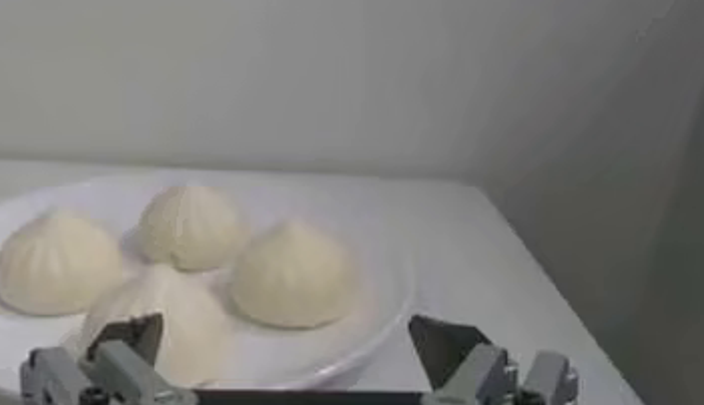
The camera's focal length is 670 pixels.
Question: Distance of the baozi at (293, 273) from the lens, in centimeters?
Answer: Roughly 38.5 cm.

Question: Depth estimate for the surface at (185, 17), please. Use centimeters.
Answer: Roughly 61.8 cm.

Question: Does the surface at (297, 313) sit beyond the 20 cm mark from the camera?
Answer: Yes.

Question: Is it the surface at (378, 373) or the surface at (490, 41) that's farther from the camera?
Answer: The surface at (490, 41).

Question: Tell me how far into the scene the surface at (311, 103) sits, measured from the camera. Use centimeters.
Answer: Roughly 66.1 cm.

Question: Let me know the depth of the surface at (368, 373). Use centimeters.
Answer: Roughly 37.3 cm.

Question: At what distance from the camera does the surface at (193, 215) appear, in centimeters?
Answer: Roughly 44.8 cm.

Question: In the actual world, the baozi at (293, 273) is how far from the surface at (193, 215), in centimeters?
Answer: Roughly 10.3 cm.

